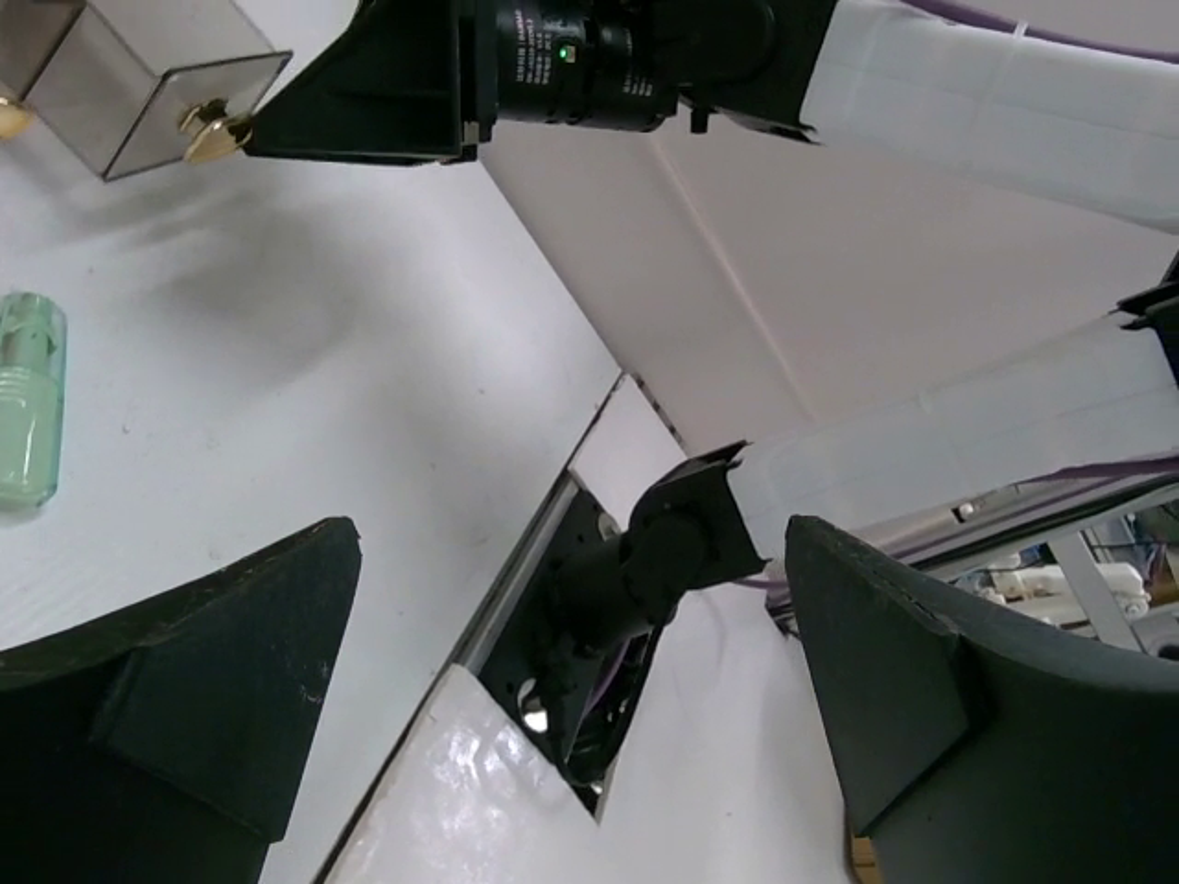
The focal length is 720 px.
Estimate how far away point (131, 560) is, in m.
0.265
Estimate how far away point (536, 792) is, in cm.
37.9
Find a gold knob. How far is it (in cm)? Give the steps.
Location: (218, 133)
Edges: (211, 102), (221, 156)
Size in pixels = √((221 − 211)² + (156 − 102)²) = 55 px
Real size ≈ 2.3 cm
Distance = focal length × real size ÷ size in pixels = 720 × 2.3 ÷ 55 = 30.1 cm
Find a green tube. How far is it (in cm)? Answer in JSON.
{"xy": [30, 317], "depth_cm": 26.5}
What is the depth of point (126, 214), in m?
0.325
